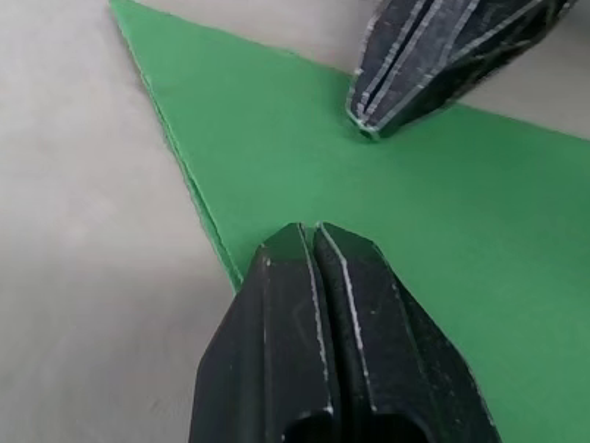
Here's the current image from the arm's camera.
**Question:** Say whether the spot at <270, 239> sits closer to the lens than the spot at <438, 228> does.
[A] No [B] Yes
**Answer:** [B] Yes

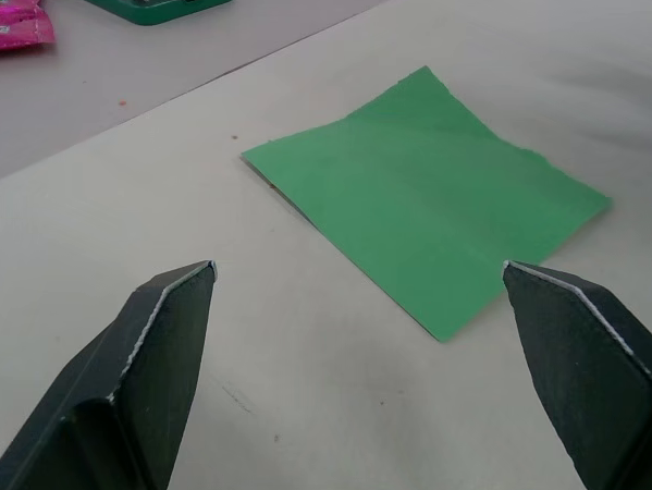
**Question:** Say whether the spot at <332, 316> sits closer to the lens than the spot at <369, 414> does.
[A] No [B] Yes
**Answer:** [A] No

